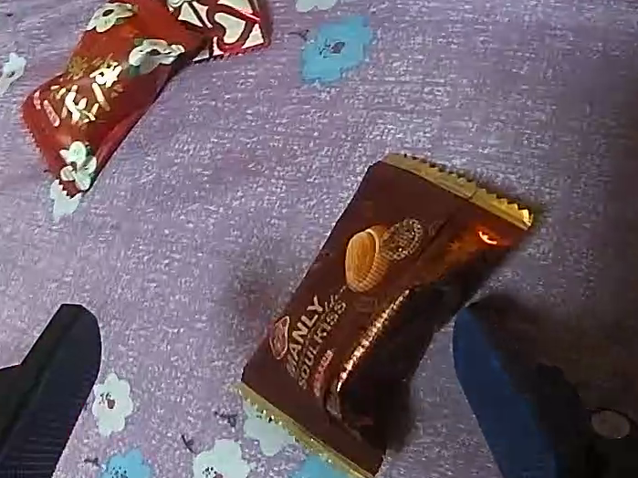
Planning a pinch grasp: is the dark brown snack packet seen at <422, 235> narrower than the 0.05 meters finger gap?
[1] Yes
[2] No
[1] Yes
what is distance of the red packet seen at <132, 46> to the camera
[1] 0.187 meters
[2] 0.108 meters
[1] 0.187 meters
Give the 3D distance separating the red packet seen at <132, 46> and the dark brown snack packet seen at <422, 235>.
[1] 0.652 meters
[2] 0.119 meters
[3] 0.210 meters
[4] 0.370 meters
[2] 0.119 meters
